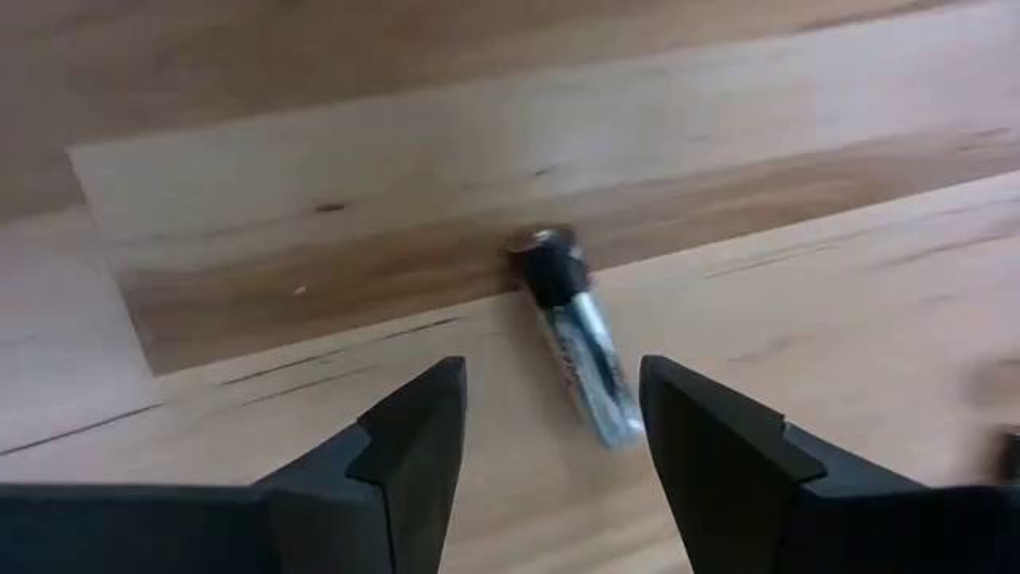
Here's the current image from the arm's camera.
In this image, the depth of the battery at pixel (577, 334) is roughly 112mm.
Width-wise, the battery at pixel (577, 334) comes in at 13mm.
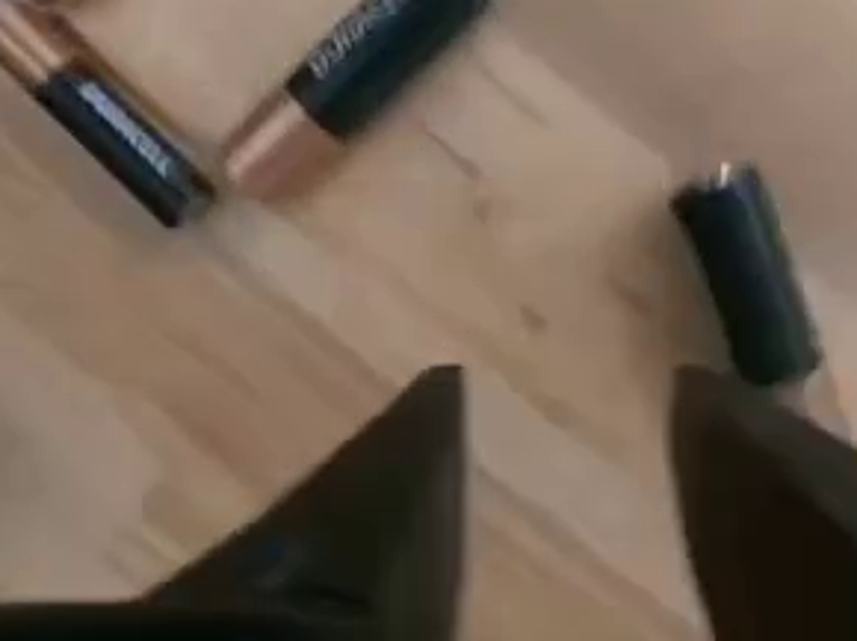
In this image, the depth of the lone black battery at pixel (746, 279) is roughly 148mm.
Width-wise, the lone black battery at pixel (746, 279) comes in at 13mm.
